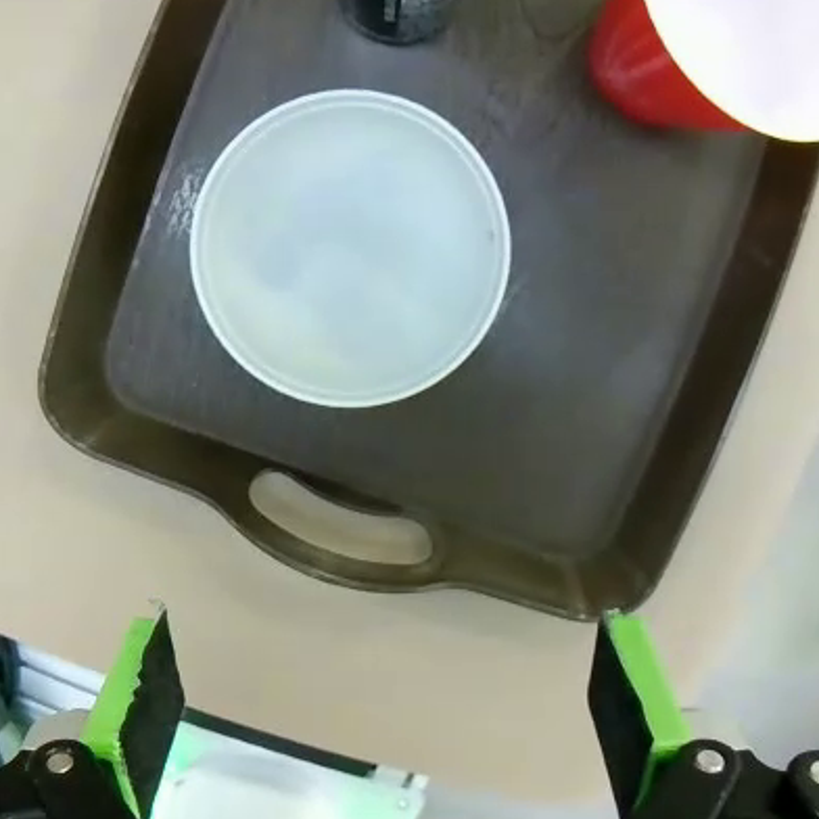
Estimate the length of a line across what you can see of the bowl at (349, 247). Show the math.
Real size: about 11.4 cm
Opposite edges: (189, 249), (510, 249)
Apparent size = 510 - 189 = 321 px
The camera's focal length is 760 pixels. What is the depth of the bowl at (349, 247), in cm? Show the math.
Distance = focal length * real size / apparent size = 760 * 11.4 / 321 = 27.0 cm
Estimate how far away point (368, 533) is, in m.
0.340
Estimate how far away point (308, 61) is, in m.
0.296
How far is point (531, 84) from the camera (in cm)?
29.9
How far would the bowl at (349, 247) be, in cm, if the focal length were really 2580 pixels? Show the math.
Distance = focal length * real size / apparent size = 2580 * 11.4 / 321 = 91.6 cm
